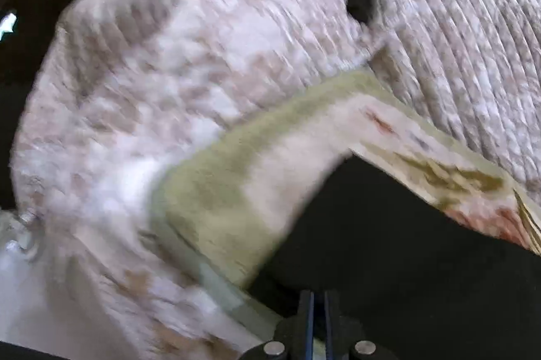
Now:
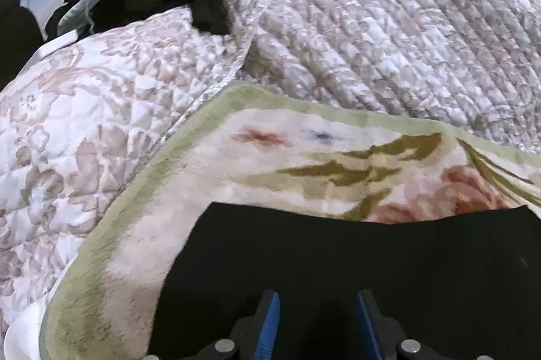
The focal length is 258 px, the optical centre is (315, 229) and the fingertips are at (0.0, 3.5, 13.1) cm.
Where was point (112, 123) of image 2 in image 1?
[281, 53]
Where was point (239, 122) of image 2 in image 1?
[363, 102]
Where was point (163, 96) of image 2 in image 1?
[315, 52]
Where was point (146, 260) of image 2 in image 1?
[296, 167]
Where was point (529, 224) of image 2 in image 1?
out of view
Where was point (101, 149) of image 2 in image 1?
[267, 68]
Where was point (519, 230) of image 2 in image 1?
[538, 270]
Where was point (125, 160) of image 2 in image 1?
[275, 87]
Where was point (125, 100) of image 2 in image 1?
[293, 41]
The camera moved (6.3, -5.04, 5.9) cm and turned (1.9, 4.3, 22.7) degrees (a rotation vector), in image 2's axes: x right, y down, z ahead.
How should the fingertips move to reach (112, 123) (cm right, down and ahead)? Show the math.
Same point in image 1: (281, 53)
Lens distortion: too large to triangulate
Estimated depth ≈ 16.3 cm
Right of the camera ≈ -18.3 cm
Down from the camera ≈ -9.5 cm
From the fingertips = (right, down, depth) - fingertips = (-18.3, -9.5, 16.3) - (0.0, 3.5, 13.1) = (-18.3, -13.0, 3.2) cm
Between the fingers? no
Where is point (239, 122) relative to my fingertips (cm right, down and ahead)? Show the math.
Same point in image 1: (363, 102)
Lens distortion: too large to triangulate
Estimated depth ≈ 28.8 cm
Right of the camera ≈ -9.4 cm
Down from the camera ≈ -13.1 cm
From the fingertips = (right, down, depth) - fingertips = (-9.4, -13.1, 28.8) - (0.0, 3.5, 13.1) = (-9.4, -16.6, 15.7) cm
Between the fingers? no
